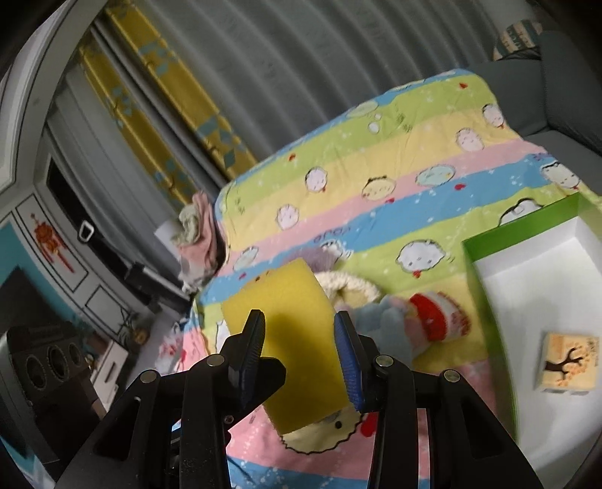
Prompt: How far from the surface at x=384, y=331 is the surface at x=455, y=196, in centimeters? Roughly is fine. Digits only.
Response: 32

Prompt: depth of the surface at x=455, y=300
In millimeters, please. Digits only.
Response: 231

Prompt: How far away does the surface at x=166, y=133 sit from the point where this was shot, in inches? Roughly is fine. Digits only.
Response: 37

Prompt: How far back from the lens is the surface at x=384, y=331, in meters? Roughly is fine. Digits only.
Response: 0.20

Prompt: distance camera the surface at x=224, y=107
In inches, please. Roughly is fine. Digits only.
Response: 35

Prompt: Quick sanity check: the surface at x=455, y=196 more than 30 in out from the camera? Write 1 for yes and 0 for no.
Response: 0

